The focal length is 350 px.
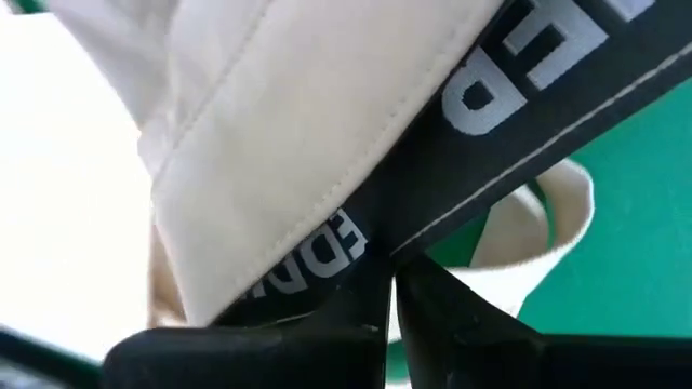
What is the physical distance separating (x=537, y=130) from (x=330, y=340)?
0.203ft

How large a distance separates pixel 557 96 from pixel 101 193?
0.213 meters

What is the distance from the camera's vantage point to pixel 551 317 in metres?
0.142

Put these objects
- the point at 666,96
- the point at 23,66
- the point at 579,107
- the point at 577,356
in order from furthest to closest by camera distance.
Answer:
1. the point at 23,66
2. the point at 666,96
3. the point at 579,107
4. the point at 577,356

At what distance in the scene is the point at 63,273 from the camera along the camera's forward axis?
20.5 cm

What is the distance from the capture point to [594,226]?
0.132 metres

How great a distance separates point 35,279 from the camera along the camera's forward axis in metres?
0.211

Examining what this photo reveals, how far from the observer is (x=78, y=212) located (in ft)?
0.635

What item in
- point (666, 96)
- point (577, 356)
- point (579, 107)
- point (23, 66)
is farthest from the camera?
point (23, 66)

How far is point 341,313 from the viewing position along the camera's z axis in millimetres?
63

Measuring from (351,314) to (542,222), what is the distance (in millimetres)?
106

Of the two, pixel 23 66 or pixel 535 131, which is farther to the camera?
pixel 23 66

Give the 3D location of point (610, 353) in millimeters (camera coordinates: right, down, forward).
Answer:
(25, 15, 34)

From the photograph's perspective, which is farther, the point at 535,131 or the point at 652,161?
the point at 652,161

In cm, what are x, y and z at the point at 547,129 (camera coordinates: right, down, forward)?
(4.1, -1.4, 7.1)

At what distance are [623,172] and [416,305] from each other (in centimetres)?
10.5

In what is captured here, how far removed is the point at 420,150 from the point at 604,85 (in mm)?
38

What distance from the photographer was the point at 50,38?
0.573 feet

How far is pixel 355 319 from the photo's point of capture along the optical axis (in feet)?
0.200

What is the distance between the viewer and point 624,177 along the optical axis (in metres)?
0.127

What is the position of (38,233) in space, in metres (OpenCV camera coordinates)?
(-0.182, 0.021, 0.203)

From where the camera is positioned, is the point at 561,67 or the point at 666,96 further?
the point at 666,96

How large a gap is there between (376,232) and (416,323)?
2.7 centimetres
